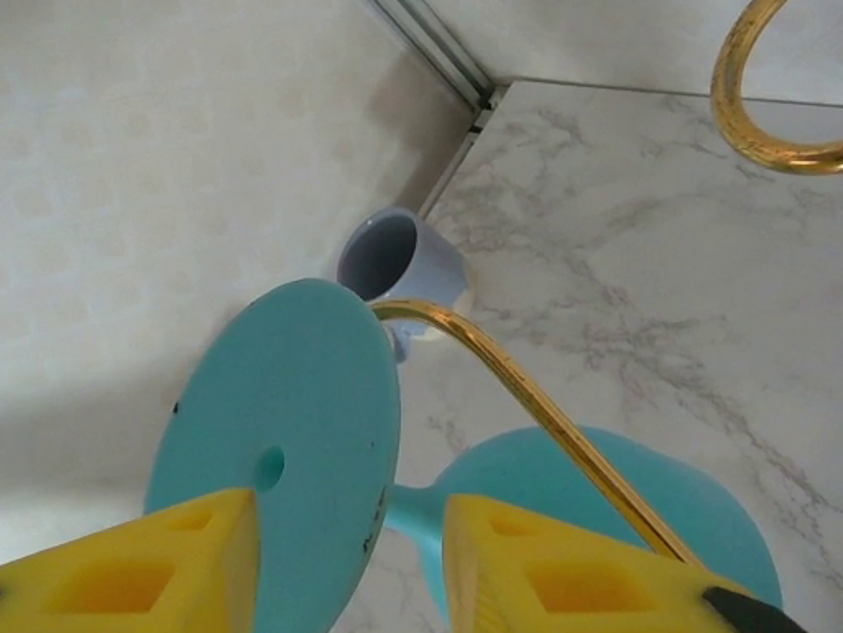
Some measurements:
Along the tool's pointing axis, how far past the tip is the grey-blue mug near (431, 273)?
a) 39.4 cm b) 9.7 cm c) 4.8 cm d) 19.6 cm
a) 39.4 cm
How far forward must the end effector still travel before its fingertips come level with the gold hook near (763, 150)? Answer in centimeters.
1.7 cm
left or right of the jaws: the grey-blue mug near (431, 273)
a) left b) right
b) right
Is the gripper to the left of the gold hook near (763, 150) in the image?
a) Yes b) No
a) Yes
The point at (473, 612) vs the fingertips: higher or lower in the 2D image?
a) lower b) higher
a) lower
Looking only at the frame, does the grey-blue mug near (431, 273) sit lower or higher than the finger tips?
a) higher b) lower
a) higher
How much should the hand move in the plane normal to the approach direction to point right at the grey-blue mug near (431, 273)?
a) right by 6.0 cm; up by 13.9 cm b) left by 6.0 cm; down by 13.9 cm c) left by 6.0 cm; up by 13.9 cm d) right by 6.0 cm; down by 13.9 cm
d) right by 6.0 cm; down by 13.9 cm
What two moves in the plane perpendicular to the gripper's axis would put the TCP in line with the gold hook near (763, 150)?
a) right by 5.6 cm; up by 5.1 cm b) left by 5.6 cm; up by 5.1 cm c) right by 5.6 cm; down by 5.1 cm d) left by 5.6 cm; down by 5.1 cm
a) right by 5.6 cm; up by 5.1 cm
